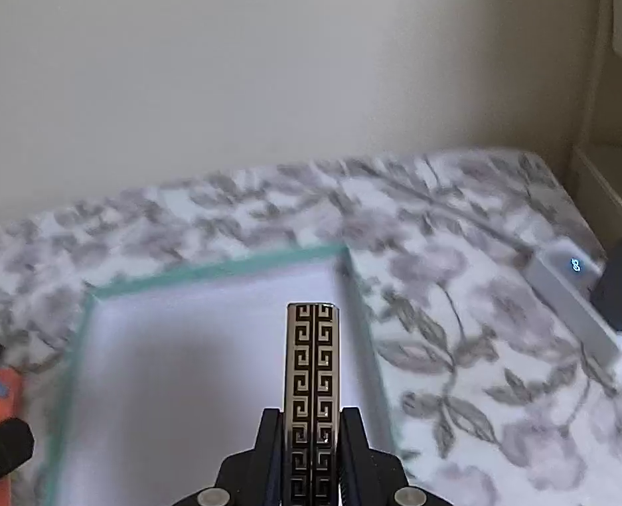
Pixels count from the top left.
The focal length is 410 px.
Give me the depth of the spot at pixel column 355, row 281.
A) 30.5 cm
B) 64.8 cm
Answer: A)
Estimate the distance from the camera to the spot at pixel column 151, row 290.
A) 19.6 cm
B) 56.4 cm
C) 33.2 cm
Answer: C)
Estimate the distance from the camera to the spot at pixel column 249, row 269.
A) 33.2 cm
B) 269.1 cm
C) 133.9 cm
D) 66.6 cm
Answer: A)
